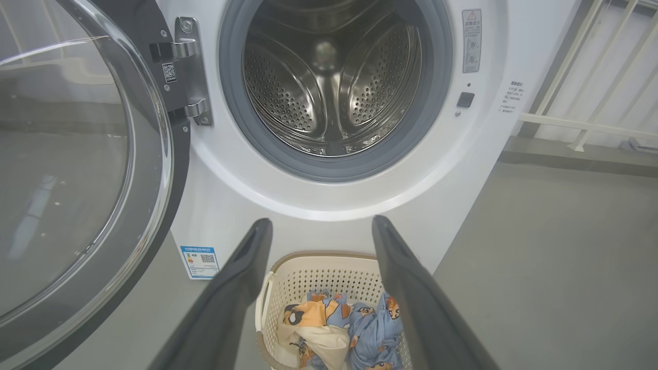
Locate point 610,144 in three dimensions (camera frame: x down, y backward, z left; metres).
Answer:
(-0.171, -1.213, -1.425)

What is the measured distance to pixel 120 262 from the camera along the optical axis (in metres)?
0.28

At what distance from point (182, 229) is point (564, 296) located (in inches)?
35.95

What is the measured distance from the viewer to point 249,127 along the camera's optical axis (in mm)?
373

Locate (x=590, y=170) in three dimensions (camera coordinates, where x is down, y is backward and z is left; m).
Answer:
(-0.041, -1.198, -1.291)

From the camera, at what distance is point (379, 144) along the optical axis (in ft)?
1.45

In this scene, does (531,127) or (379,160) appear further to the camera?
(531,127)

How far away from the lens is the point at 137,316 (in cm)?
49.4

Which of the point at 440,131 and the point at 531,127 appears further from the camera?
the point at 531,127

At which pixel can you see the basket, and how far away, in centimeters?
(314, 259), 52.1 centimeters

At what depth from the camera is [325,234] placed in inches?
19.75

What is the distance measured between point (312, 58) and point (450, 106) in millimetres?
349

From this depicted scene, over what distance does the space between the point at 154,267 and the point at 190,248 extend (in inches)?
6.80

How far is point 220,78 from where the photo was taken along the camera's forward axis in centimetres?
32.9

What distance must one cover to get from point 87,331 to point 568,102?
1.68 m

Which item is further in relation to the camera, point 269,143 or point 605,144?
point 605,144

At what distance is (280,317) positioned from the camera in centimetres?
46.2

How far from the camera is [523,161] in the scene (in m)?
1.26
